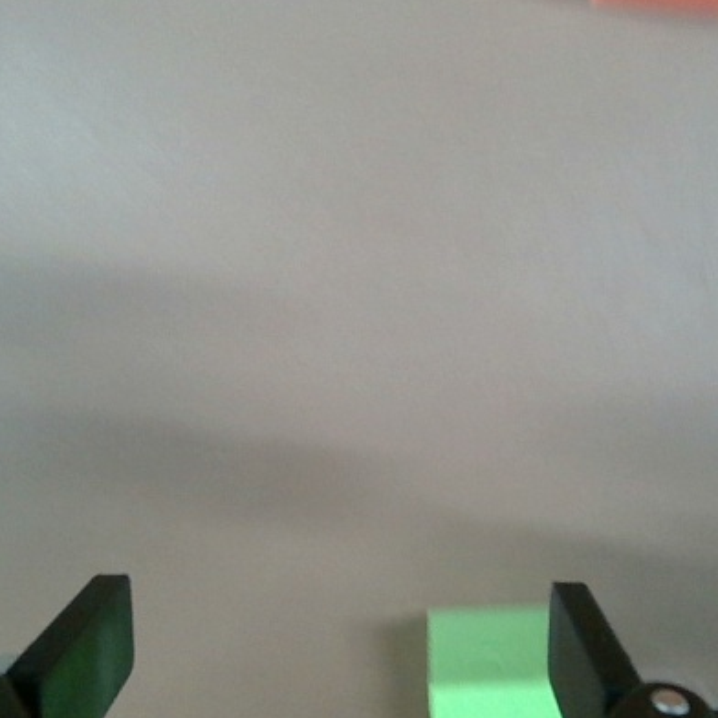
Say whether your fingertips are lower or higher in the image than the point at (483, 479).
lower
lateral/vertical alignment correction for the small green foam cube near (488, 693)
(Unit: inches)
2.1 right, 3.8 down
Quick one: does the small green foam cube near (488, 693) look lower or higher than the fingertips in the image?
lower
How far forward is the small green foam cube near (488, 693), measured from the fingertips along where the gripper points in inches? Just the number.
5.0
